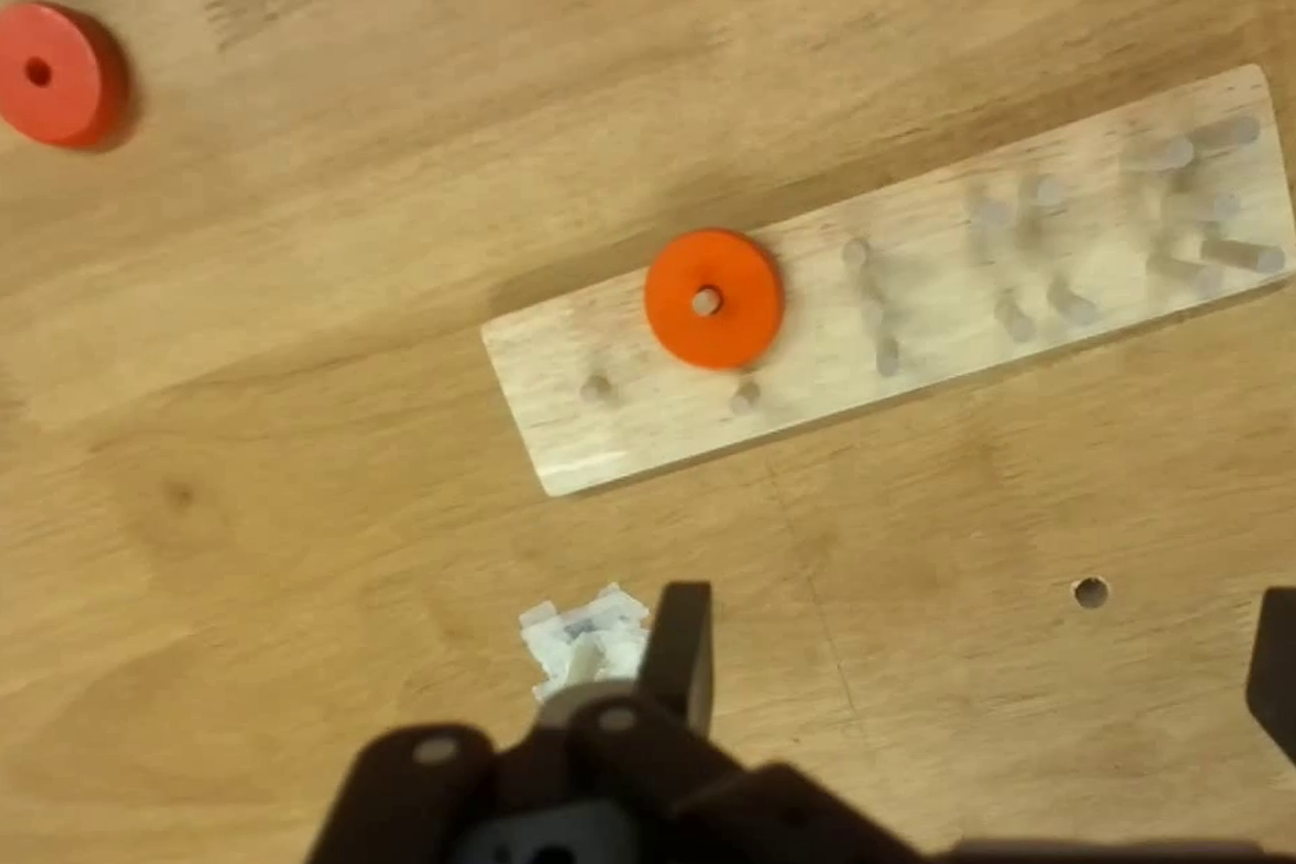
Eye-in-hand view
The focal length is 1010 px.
To fit around the pale wooden board at <644, 437>, the fingers should spread 5.4 centimetres.
A ruler laid along the pale wooden board at <644, 437> would read about 21.2 centimetres.
Seen from the camera, the pale wooden board at <644, 437> lies at a depth of 28.3 centimetres.
